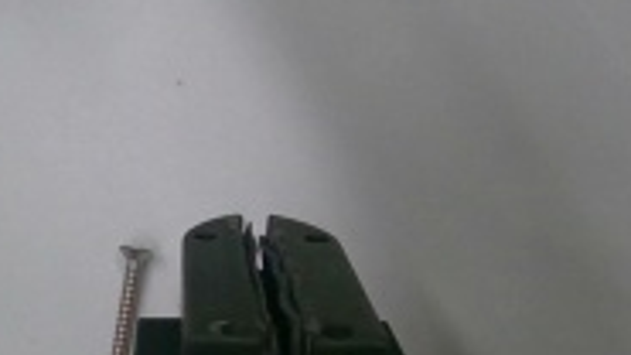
Tell me how far into the scene the point at x=571, y=124 sits, measured from the camera. In m, please. -> 0.162 m
How much is the distance from the point at x=52, y=155 to the point at x=332, y=206 (m)? -> 0.060 m
Tell me how far into the scene the point at x=557, y=278 sits, measured from the camera. In m, please. -> 0.150 m
Could you estimate how far the point at x=509, y=332 is from the camera (m)? -> 0.145 m
Checking: how far is the point at x=550, y=69 from my camera right now (m)? -> 0.166 m
